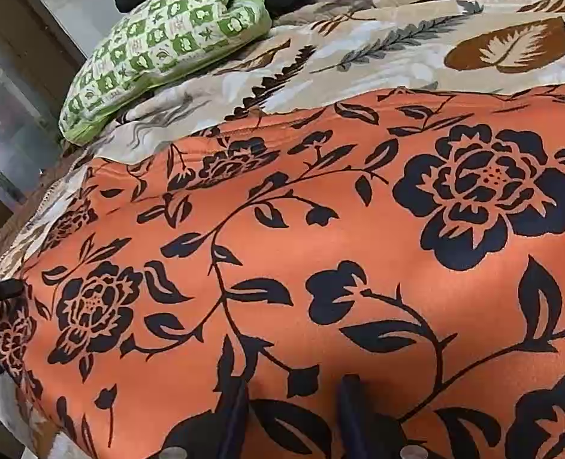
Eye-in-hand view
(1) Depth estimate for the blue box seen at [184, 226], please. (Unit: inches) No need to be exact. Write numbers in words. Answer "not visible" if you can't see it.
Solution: not visible
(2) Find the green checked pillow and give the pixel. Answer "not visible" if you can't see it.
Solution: [164, 46]
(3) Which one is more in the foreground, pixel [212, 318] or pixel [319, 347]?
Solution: Pixel [319, 347]
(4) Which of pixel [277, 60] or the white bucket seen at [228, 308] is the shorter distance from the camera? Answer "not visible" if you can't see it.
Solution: not visible
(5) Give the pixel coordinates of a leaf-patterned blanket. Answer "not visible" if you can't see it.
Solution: [494, 23]
